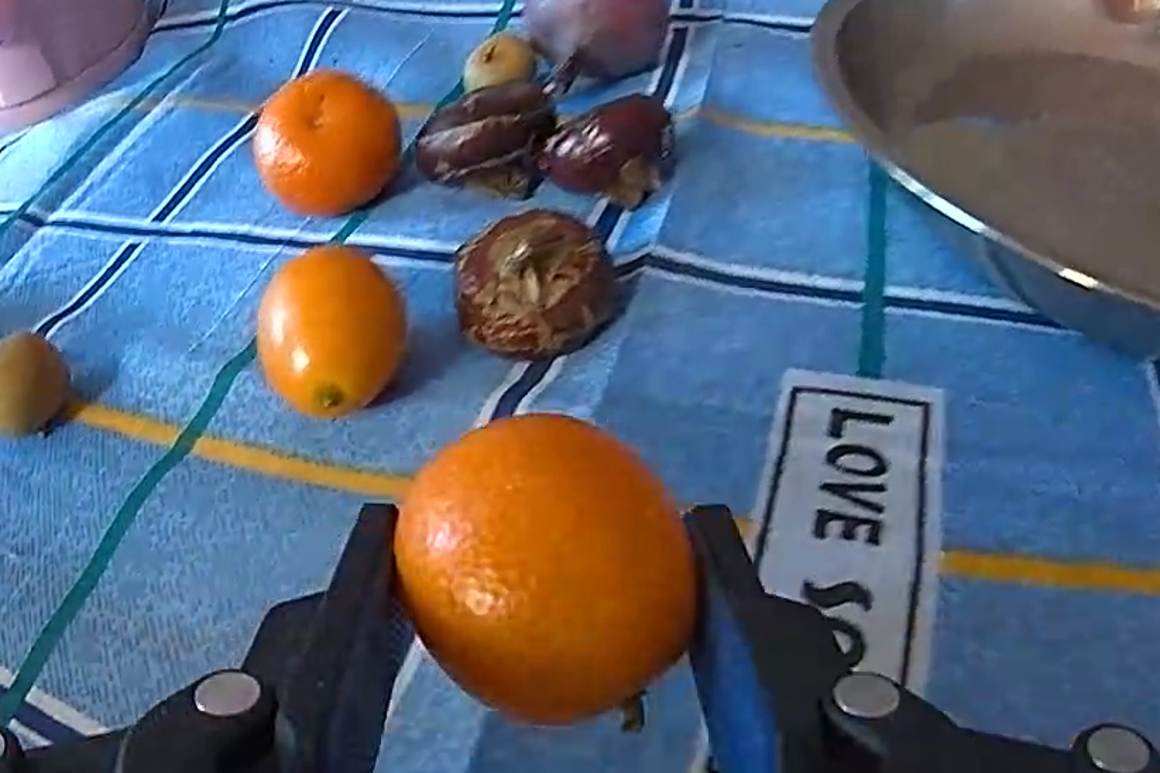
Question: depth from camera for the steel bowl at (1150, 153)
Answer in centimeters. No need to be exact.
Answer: Estimated at 24 centimeters.

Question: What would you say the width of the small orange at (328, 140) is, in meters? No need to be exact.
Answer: 0.05 meters or so.

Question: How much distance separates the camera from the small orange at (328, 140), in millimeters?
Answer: 249 millimeters or so.

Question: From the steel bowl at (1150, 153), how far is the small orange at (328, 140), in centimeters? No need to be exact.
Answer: Somewhere around 27 centimeters.

